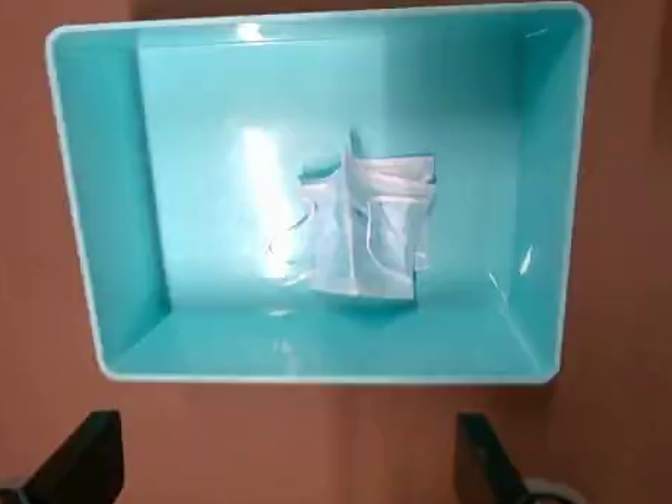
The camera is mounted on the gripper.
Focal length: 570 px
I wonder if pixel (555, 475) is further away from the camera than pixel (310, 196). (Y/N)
Y.
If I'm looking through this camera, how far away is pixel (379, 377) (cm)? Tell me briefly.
About 39.5 cm from the camera.
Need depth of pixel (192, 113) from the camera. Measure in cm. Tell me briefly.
I'd estimate 44.2 cm.
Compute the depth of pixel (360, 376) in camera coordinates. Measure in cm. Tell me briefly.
39.6 cm.
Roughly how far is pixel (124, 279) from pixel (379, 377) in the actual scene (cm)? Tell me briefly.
I get 20.6 cm.
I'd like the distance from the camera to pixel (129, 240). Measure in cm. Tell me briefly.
It's roughly 43.6 cm from the lens.
